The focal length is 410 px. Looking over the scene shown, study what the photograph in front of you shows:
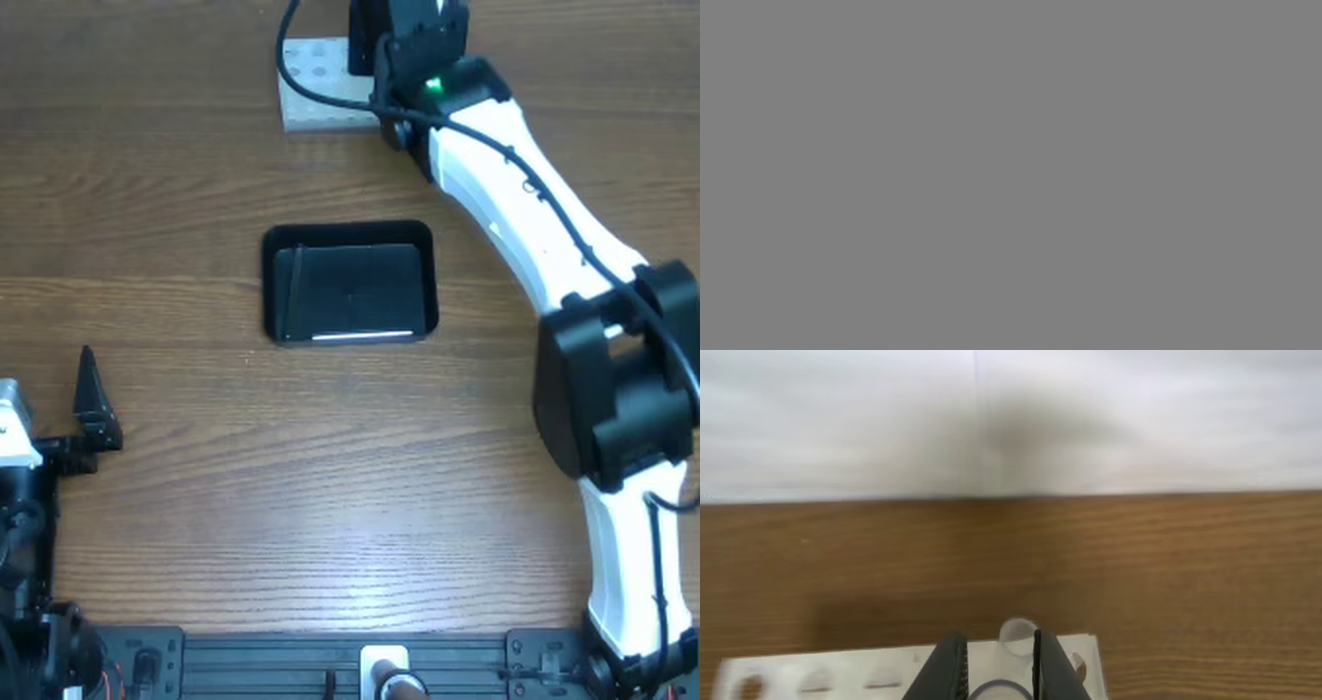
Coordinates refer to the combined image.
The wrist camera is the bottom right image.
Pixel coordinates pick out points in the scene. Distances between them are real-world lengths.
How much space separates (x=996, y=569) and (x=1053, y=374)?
148 mm

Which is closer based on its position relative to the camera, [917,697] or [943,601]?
[917,697]

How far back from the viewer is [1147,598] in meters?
0.308

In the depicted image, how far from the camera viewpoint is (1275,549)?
329 mm

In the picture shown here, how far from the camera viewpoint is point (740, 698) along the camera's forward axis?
190 mm

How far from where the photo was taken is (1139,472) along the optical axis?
0.334m

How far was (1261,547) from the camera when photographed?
33.0 cm

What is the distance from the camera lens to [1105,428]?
0.292 meters

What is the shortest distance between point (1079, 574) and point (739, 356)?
10.34 inches

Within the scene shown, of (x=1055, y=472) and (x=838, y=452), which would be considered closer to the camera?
(x=838, y=452)

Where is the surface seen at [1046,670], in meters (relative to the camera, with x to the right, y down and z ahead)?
(0.007, 0.030, 0.084)

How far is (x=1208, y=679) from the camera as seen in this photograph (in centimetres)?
27.8

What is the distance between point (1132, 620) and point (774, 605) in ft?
0.879

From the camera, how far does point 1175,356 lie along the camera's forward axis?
24.3cm

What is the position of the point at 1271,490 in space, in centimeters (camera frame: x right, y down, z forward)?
(22.5, -3.0, 35.9)

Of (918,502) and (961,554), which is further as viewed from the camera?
(918,502)

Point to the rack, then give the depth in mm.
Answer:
(791,690), 189 mm

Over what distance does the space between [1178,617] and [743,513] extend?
1.191 ft
